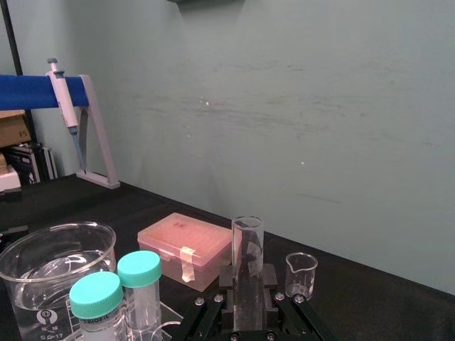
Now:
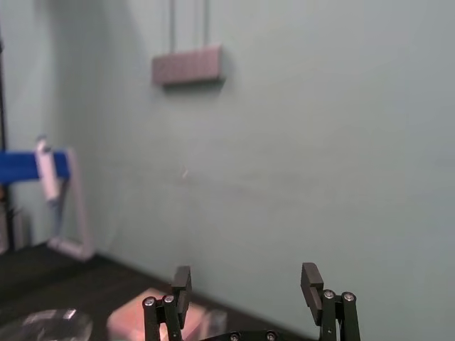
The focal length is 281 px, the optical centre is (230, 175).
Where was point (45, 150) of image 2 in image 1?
[57, 74]
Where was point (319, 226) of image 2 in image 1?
[352, 152]
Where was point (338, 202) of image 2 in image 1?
[375, 125]
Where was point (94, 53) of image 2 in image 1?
out of view
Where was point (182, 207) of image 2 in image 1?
[204, 138]
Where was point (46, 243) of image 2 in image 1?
[75, 173]
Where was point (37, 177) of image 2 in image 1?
[54, 104]
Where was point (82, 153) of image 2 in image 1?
[100, 87]
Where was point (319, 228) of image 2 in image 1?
[351, 155]
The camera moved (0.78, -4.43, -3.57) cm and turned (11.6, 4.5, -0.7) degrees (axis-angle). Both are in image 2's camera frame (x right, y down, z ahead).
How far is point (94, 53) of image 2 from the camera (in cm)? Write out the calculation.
In image 1: out of view, so can't triangulate
Depth by eye ≈ 111.2 cm
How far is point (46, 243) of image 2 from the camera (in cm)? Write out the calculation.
In image 1: (75, 173)
Lens distortion: small
Without the rotation = (75, 173) rotated by (-11.6, -4.5, 0.7) degrees = (41, 230)
Disparity in y = 230 - 243 = -13 px
Pixels from centre = 230 - 175 = 55 px
Depth = (focal length * move down - pixels from centre * move ahead) / disparity = (281 * (-4.43) - 55 * (-3.57)) / (-13) = (-1244.83 - (-196.35)) / (-13) = -1048.48 / (-13) = 80.7 cm
